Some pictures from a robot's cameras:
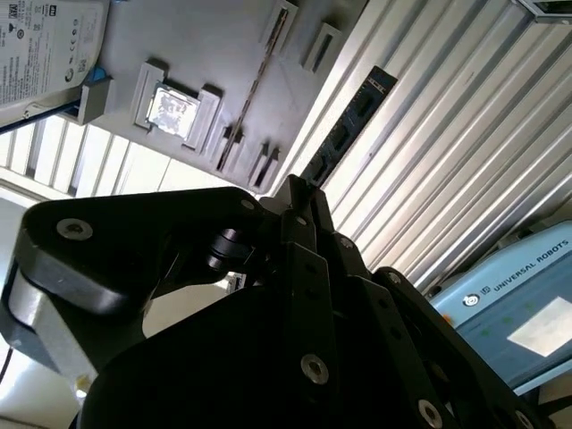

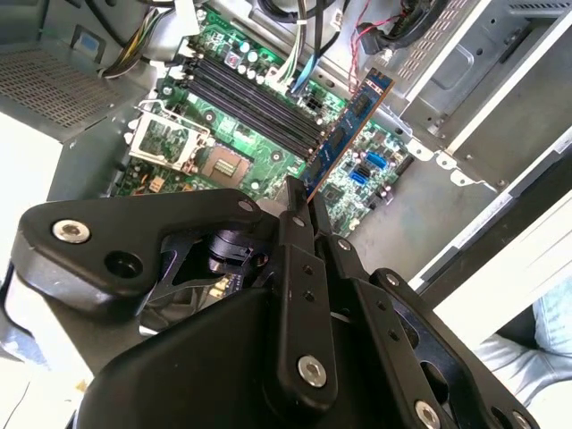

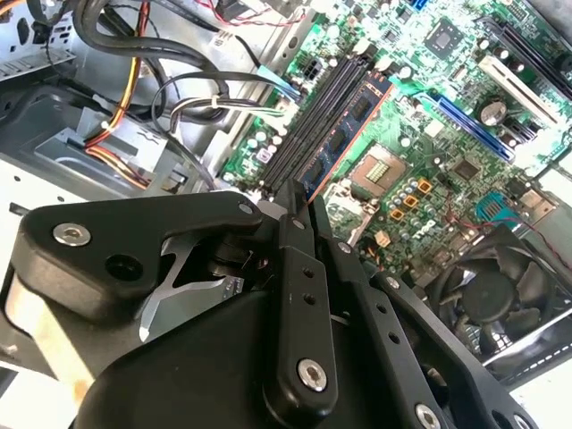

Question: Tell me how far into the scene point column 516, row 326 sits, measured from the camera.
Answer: 0.244 m

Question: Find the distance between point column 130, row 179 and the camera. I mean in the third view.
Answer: 0.313 m

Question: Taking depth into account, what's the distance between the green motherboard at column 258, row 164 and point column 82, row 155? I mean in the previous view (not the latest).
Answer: 0.163 m

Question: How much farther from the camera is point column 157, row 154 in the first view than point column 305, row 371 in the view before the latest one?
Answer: 0.265 m

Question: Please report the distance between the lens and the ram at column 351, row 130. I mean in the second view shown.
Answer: 0.144 m

